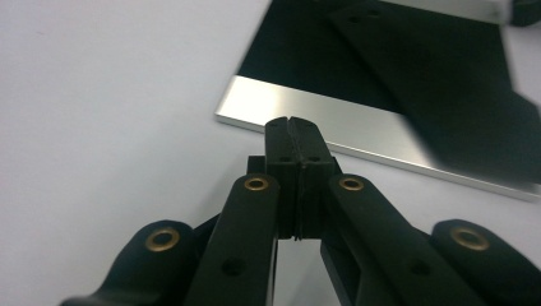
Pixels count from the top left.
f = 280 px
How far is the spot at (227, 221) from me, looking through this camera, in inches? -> 2.4 in
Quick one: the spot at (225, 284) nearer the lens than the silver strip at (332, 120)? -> yes
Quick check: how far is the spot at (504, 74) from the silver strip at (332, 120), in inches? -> 4.8 in
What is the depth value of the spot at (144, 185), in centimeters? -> 12.8 cm
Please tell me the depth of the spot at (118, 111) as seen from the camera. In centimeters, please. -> 14.8 cm
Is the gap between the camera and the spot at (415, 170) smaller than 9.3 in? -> yes
